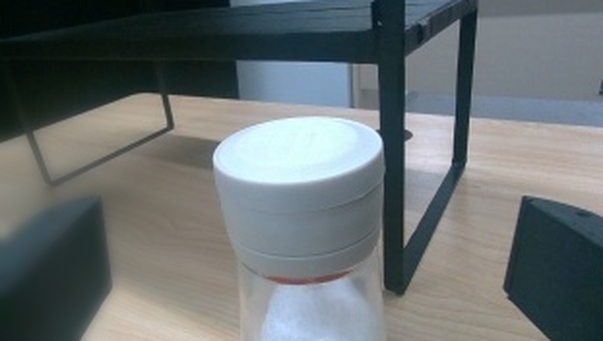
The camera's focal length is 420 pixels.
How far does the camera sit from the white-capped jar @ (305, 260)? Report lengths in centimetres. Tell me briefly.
13.2 centimeters, roughly.
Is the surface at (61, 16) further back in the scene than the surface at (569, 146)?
Yes
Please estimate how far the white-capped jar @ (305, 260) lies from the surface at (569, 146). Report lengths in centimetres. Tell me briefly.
I get 43.3 centimeters.
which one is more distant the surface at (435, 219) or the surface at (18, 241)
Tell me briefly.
The surface at (435, 219) lies farther out.
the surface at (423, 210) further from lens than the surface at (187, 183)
No
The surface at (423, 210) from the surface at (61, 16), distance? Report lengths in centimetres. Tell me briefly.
I'd say 149.7 centimeters.
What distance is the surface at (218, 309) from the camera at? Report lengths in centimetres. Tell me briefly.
Roughly 27.2 centimeters from the viewpoint.
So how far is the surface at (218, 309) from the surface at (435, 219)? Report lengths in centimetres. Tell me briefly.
About 18.5 centimeters, straight-line.
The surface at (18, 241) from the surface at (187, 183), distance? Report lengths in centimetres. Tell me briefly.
Roughly 38.6 centimeters.
